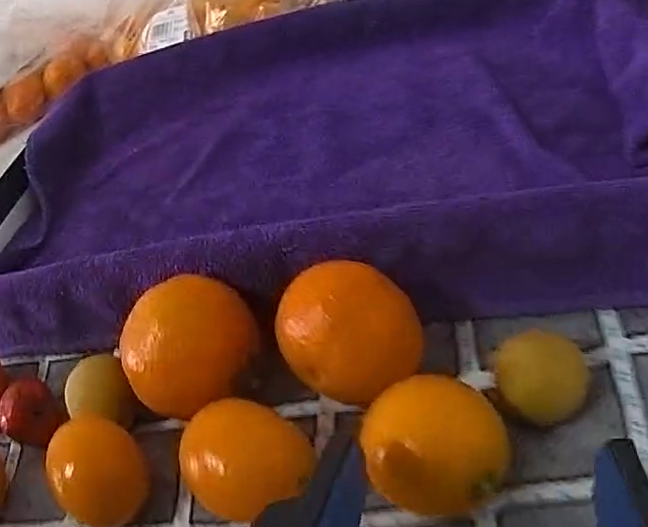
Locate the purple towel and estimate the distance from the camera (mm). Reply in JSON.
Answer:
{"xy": [390, 140], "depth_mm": 254}

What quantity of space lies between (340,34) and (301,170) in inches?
4.48

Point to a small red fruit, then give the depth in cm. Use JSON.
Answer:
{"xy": [29, 413], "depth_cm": 19.0}

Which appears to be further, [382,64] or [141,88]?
[141,88]

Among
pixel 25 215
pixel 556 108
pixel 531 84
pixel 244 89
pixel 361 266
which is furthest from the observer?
pixel 244 89

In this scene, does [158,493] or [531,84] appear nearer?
[158,493]

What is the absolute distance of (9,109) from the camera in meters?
0.462

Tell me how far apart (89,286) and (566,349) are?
154 mm

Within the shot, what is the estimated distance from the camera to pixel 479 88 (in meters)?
0.259

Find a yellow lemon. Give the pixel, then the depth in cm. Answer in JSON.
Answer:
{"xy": [541, 377], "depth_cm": 13.5}

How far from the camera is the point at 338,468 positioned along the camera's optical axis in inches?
4.00

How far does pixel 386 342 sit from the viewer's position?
149 millimetres

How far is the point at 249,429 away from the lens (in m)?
0.142

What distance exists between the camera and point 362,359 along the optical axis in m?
0.149

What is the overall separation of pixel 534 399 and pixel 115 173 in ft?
0.854

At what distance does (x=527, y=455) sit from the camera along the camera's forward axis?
137mm

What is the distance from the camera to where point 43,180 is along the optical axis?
30.6cm

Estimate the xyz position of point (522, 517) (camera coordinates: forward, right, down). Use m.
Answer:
(0.126, 0.044, 0.059)

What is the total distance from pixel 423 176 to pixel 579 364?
111mm

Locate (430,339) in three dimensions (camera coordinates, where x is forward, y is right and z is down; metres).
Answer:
(0.176, 0.031, 0.022)
